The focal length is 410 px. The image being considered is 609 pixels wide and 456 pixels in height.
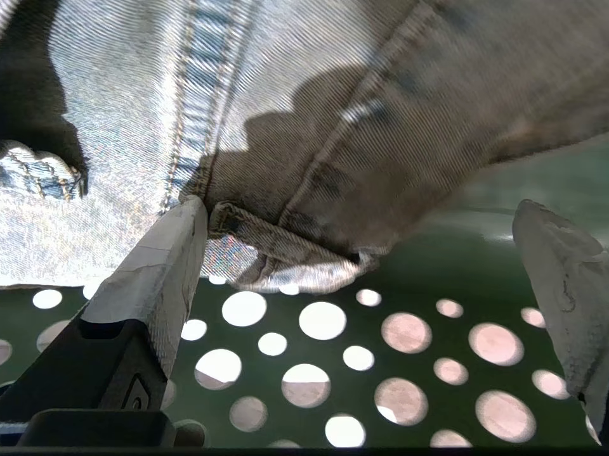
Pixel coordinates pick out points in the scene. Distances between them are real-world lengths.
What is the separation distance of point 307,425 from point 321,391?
0.013 meters

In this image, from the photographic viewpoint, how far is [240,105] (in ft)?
0.390

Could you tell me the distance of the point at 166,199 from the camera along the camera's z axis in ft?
0.462

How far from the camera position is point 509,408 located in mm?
145

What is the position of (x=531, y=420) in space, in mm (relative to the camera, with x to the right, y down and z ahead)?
(81, 68, 141)

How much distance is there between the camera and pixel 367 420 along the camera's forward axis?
0.473ft

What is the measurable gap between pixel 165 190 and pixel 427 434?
12.1 cm

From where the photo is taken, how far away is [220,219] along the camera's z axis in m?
0.139

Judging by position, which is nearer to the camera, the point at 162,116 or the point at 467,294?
the point at 162,116

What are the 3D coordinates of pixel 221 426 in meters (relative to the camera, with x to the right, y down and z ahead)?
(-0.029, 0.069, 0.144)

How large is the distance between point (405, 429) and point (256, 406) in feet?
0.173

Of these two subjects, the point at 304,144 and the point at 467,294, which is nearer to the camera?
the point at 304,144

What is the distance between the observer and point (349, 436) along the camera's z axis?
0.141m

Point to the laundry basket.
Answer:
[327, 355]

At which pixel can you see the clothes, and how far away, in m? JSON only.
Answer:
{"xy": [276, 114], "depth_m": 0.121}

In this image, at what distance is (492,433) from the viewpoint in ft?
0.458

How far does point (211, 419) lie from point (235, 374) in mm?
17

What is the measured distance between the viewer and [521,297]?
17.0 centimetres
